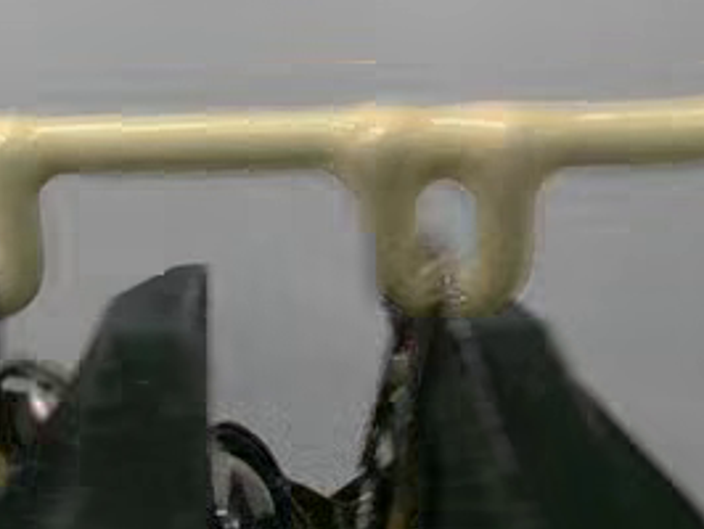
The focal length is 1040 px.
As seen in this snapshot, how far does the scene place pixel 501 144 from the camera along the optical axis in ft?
0.305

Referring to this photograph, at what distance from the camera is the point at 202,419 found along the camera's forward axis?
0.241ft

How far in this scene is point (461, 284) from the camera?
0.298ft

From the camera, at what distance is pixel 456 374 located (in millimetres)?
84

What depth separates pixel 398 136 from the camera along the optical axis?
91mm
